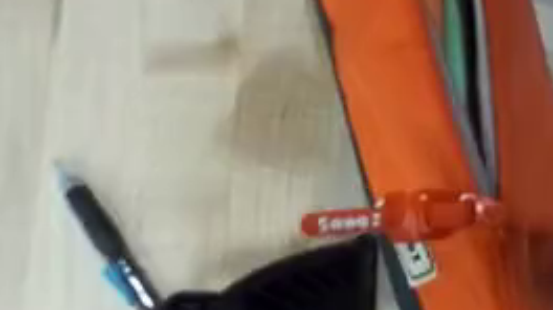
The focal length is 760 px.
In this picture, how far from the camera is the point at [68, 156]?
Close to 38.0 centimetres.
From the viewpoint of this shot, is the point at [250, 40] under 49 centimetres away? True or false?
True.
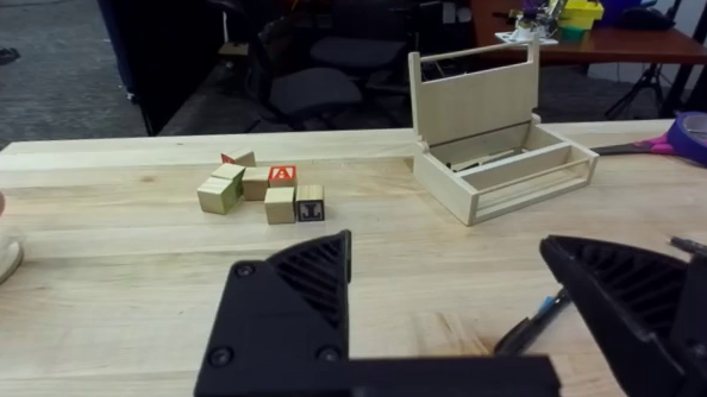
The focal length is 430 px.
In this picture, how far from the camera is the black pen seen at [533, 326]?
Close to 35.0 centimetres.
From the viewpoint of this shot, is the wooden caddy seen at [500, 140] under 100 centimetres away? True or false?
True.
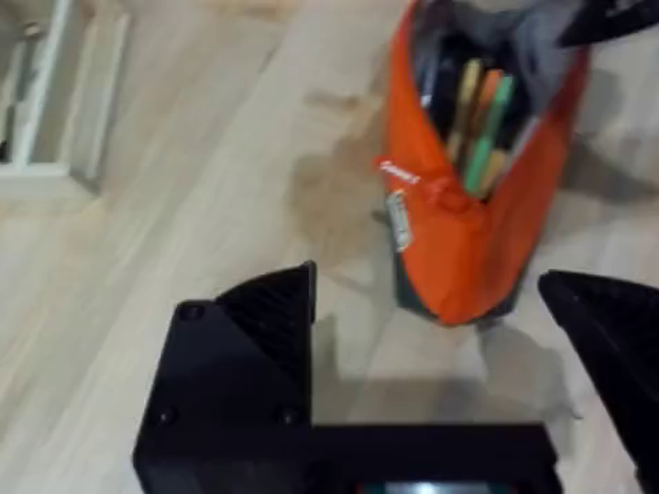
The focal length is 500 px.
In this picture, how far from the camera is the bag seen at [464, 233]?
Close to 27.2 centimetres.
From the viewpoint of this shot, is the point at [434, 136] under 70 centimetres away? True or false?
True.
